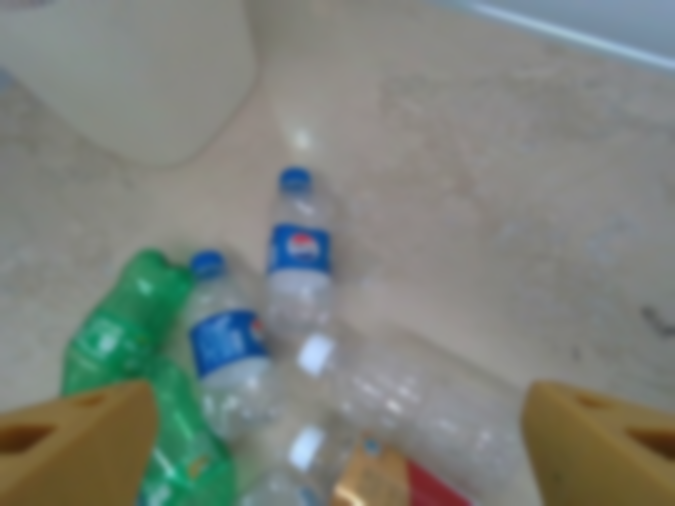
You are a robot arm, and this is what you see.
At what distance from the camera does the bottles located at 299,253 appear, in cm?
34.0 cm

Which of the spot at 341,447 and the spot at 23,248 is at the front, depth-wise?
the spot at 341,447

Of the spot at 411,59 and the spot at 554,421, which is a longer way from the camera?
the spot at 411,59

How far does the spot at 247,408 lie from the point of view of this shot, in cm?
29.6 cm

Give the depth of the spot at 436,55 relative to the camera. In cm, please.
49.1 cm

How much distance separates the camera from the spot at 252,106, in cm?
48.9 cm

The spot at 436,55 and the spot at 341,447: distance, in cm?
43.7 cm

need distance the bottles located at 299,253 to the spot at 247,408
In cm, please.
12.3 cm

